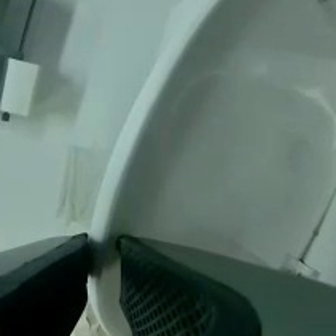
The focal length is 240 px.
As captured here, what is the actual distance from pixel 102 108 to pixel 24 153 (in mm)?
205

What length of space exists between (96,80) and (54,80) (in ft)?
0.298

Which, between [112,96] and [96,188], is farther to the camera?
[112,96]

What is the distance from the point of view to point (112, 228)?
0.114 m

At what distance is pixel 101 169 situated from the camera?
0.294 metres

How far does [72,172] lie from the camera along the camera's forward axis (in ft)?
0.902

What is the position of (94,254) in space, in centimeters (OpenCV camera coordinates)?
(-3.4, 4.3, 11.2)

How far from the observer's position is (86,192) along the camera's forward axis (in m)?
0.280

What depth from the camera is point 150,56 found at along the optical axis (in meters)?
0.497

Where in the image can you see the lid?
[266,104]

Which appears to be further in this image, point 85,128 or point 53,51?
point 85,128

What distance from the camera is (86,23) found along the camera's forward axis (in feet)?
1.396

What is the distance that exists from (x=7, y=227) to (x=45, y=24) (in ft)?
1.617

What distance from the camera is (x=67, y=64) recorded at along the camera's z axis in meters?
0.443

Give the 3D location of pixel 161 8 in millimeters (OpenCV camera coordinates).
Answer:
(0, -350, 466)

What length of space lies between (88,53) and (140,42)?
0.392 ft

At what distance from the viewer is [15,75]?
1.162 feet
